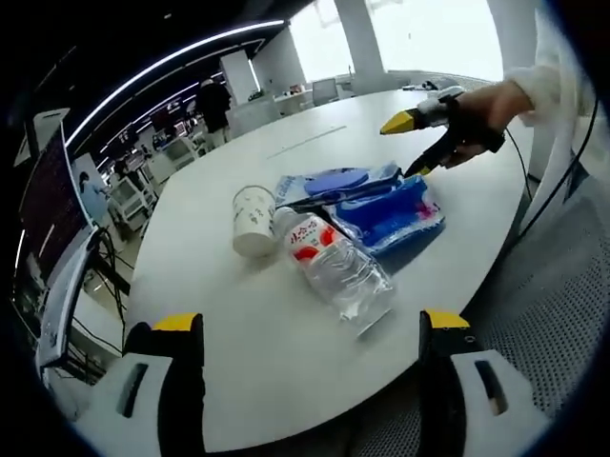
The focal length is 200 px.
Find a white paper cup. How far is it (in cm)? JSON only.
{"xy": [253, 202], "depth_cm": 24.9}
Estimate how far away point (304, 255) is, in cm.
18.1
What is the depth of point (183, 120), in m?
2.499
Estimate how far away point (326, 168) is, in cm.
40.6
